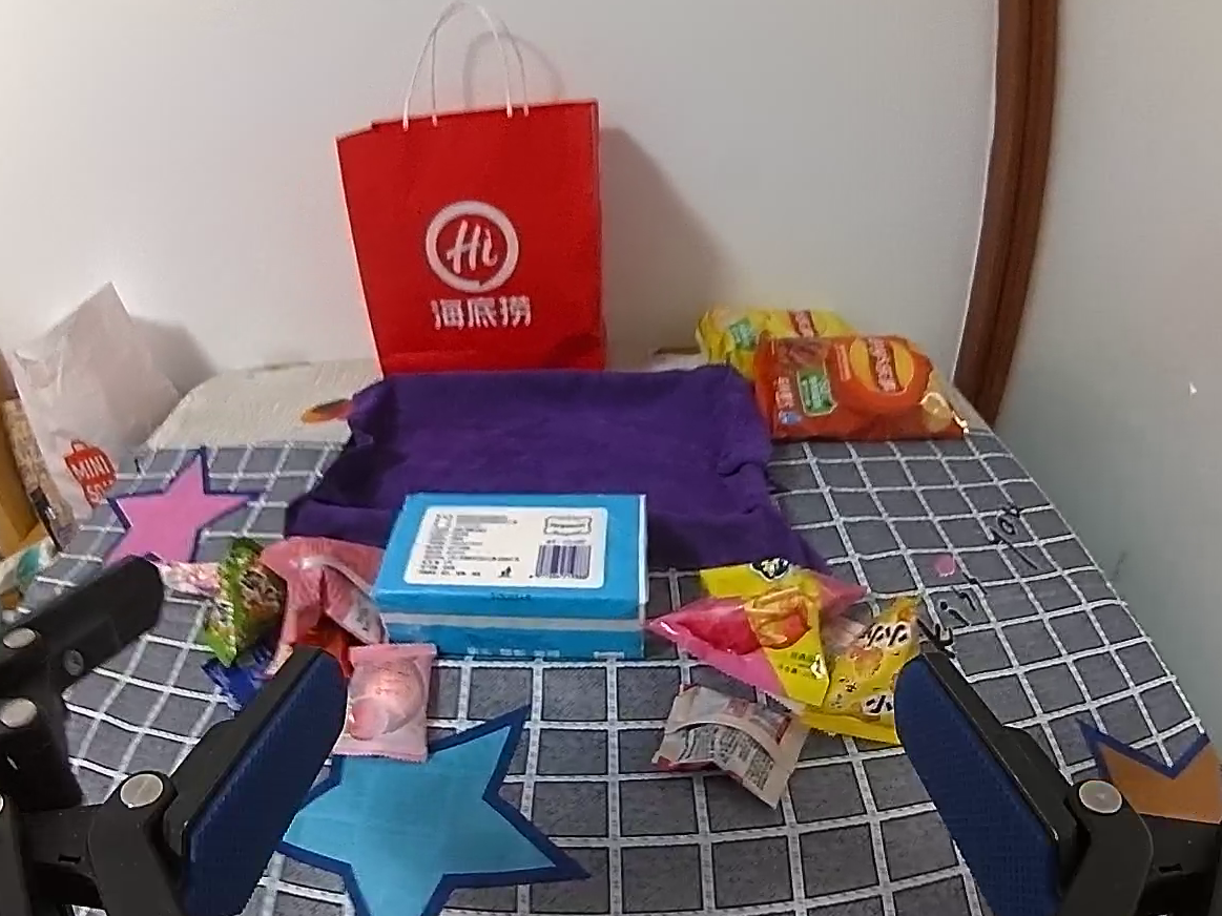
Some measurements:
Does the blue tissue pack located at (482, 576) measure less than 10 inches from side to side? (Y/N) Y
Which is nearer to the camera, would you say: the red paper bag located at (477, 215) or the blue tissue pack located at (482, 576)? the blue tissue pack
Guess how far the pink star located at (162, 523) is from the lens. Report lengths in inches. about 18.3 inches
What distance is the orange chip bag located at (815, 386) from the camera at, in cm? about 53.8 centimetres
